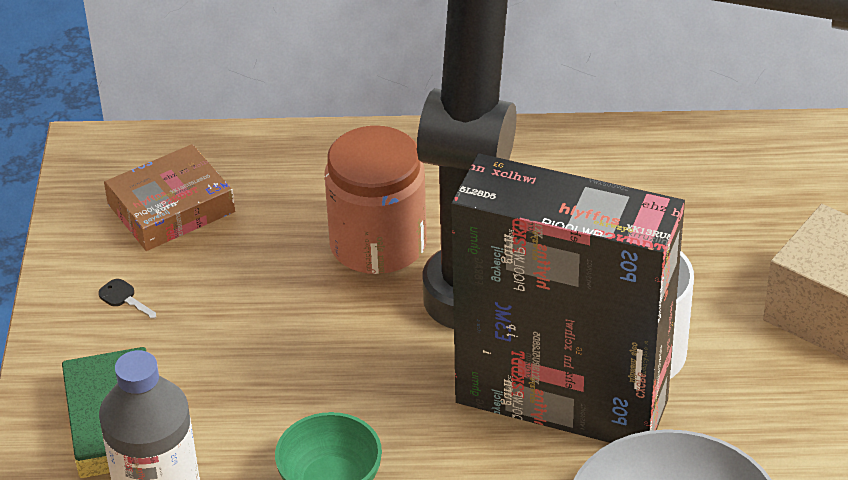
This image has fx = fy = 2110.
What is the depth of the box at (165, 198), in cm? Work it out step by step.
Actual span ≈ 9.3 cm
Edges: (120, 218), (218, 175)
Apparent span = √((218 − 120)² + (218 − 175)²) = 107 px
Distance = focal length × actual span / apparent span = 2110 × 9.3 / 107 = 183.4 cm
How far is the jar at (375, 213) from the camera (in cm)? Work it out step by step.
Actual span ≈ 12.4 cm
Edges: (373, 126), (378, 273)
Apparent span = √((378 − 373)² + (273 − 126)²) = 147 px
Distance = focal length × actual span / apparent span = 2110 × 12.4 / 147 = 178.0 cm
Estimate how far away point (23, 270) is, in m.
1.80
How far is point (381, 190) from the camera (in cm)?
171.6
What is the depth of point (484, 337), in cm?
161.2
